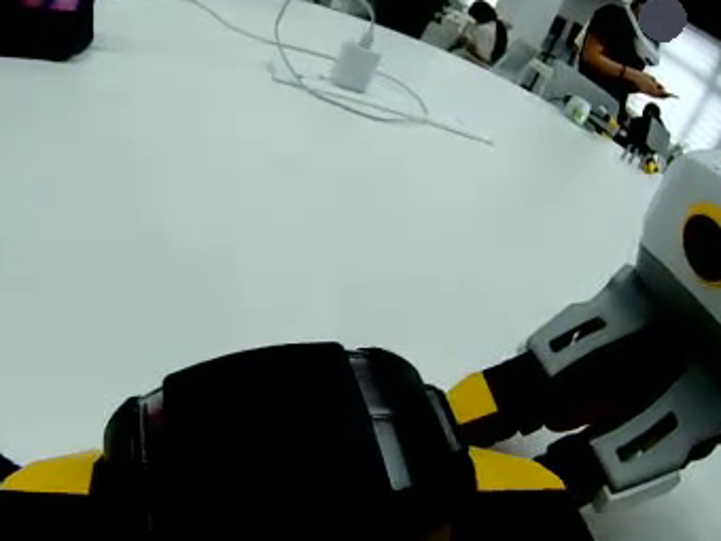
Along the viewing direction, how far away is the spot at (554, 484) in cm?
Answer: Depth: 8.9 cm.
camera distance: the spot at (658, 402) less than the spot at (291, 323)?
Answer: Yes.
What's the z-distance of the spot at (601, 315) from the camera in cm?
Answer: Maybe 16.6 cm.
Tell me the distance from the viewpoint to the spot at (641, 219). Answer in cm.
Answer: Roughly 72.0 cm.
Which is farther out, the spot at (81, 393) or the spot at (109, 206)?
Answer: The spot at (109, 206).
